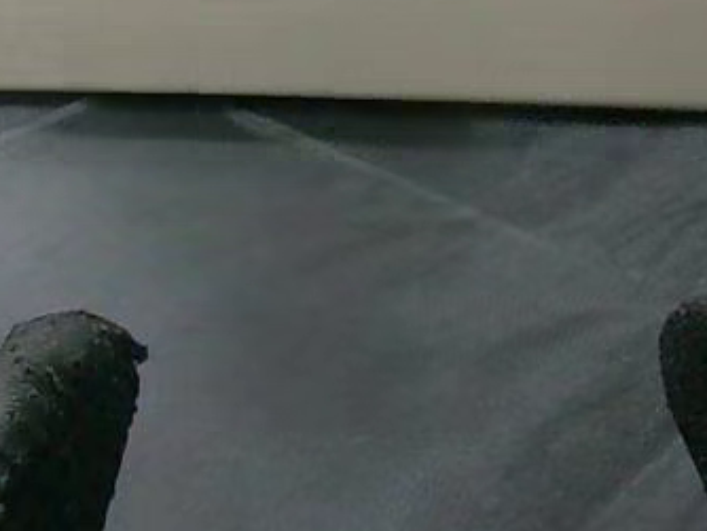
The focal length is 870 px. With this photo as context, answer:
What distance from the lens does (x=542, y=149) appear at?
0.217 meters

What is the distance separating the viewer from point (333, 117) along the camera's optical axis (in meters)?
0.244

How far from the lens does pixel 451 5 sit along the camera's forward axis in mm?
232

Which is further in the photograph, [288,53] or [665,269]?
[288,53]

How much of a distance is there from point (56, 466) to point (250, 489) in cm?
7.5

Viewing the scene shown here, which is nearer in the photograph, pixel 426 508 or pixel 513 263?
pixel 426 508

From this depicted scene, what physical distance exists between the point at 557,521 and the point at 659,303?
0.054 meters

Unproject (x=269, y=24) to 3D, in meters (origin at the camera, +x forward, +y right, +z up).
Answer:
(0.250, -0.024, 0.070)

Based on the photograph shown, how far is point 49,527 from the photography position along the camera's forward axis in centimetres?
7.3

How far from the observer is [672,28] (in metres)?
0.219

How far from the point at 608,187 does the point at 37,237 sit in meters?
0.139

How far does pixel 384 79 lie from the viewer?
245mm

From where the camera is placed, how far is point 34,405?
0.075 meters

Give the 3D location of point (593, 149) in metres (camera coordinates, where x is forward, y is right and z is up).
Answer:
(0.214, 0.059, 0.028)

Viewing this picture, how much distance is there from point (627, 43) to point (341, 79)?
0.255ft

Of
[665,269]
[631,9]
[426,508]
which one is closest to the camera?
[426,508]

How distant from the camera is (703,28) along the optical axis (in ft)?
0.711

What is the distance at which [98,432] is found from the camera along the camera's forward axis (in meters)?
0.087

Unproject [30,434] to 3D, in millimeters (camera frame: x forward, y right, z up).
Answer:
(72, -27, -14)

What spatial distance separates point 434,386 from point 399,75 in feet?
0.373

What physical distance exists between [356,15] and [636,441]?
147 mm

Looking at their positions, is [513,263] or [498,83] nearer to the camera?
[513,263]

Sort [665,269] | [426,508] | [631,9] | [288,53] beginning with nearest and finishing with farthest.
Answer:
[426,508]
[665,269]
[631,9]
[288,53]
